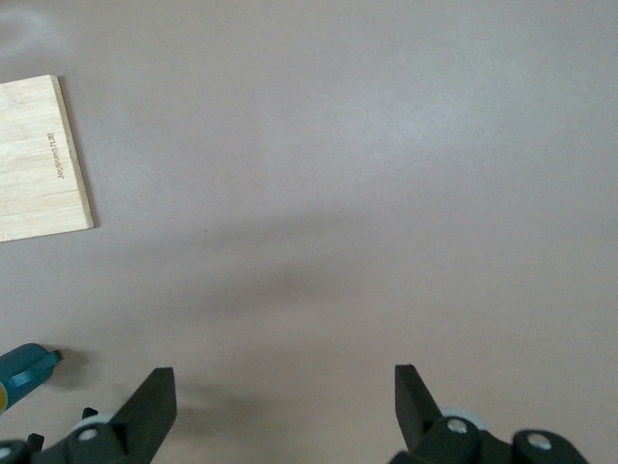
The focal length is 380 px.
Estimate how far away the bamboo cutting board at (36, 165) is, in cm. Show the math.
Actual size ≈ 23.4 cm
Opposite edges: (23, 81), (47, 234)
Apparent size = √((47 - 23)² + (234 - 81)²) = 155 px
Distance from the camera = focal length × actual size / apparent size = 380 × 23.4 / 155 = 57.4 cm
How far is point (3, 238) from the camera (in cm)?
60.6
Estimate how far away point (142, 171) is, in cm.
58.3
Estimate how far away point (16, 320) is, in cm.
65.1
